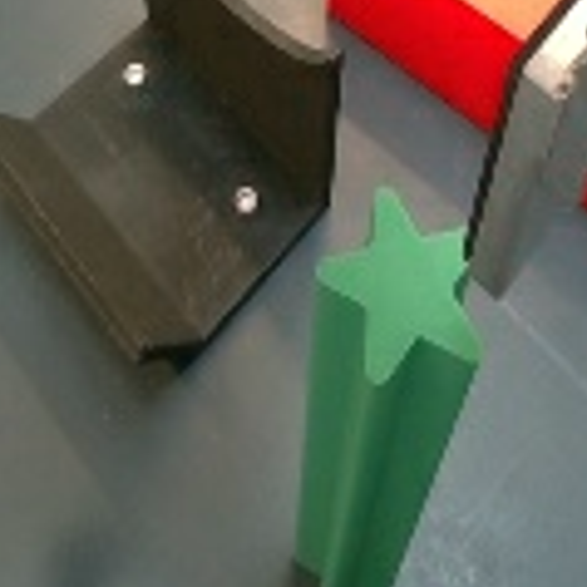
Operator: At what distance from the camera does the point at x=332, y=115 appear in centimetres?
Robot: About 30.1 centimeters.
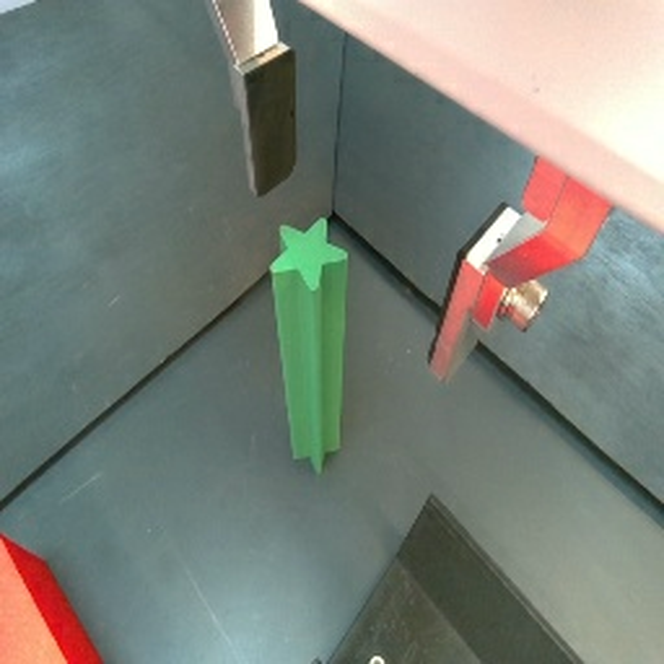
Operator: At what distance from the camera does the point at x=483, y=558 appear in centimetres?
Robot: About 23.2 centimeters.
